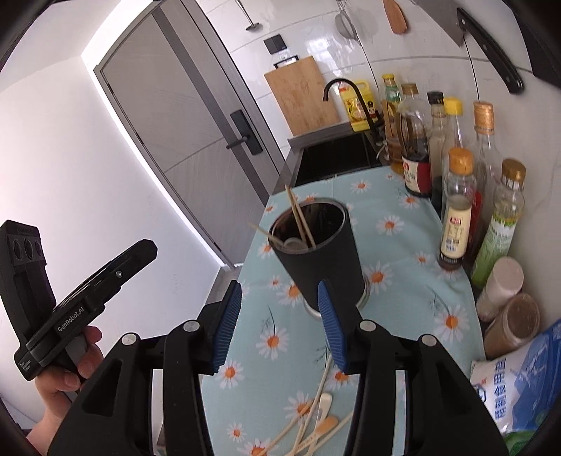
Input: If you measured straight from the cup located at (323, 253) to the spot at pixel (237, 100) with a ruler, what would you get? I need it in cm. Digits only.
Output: 106.0
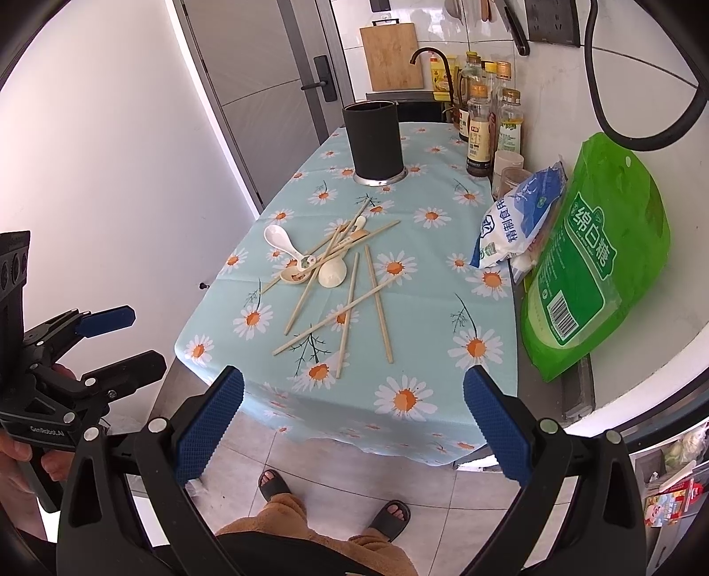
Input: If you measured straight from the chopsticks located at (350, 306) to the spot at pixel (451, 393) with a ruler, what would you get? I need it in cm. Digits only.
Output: 16.0
